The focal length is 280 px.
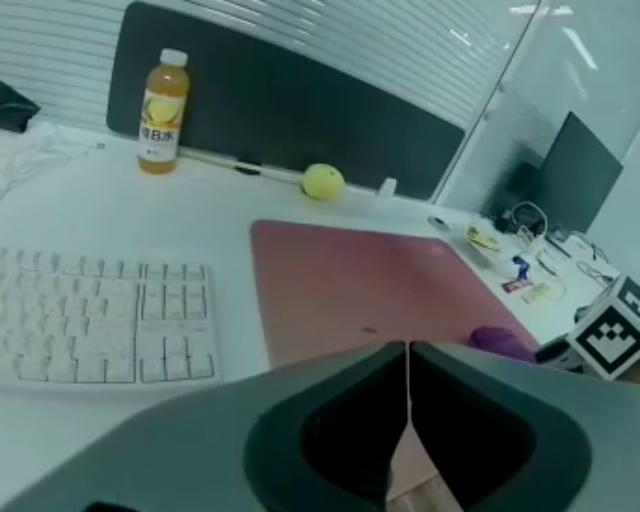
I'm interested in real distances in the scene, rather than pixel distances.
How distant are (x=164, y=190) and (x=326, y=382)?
1.487ft

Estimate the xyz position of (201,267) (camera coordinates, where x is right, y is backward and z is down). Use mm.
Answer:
(-125, -308, 14)

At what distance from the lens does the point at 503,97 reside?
0.598 m

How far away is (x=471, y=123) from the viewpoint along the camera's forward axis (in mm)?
647

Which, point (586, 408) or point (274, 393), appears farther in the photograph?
point (274, 393)

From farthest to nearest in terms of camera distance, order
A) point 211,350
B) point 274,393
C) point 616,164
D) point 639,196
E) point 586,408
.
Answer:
point 639,196, point 616,164, point 211,350, point 274,393, point 586,408

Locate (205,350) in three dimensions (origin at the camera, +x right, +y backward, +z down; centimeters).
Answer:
(-10.1, -25.0, 8.3)

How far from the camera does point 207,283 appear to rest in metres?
0.298

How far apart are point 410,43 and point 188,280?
0.610 meters

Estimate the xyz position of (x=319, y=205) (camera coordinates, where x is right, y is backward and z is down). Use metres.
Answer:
(-0.004, -0.568, -0.100)

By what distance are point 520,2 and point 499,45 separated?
13.9cm

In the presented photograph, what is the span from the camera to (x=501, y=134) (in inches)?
27.10

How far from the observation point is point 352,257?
0.461 metres

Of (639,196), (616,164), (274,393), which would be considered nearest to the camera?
(274,393)

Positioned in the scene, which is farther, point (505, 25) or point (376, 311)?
point (505, 25)

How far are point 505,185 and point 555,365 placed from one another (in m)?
0.814

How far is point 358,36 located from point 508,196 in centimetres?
78.0

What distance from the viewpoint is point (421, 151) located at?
2.104 ft

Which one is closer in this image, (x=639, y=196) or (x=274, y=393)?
(x=274, y=393)

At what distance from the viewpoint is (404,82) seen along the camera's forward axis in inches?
21.50

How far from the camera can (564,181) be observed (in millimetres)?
674

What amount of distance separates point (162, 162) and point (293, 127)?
0.829ft

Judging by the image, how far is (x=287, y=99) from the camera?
50.6 cm
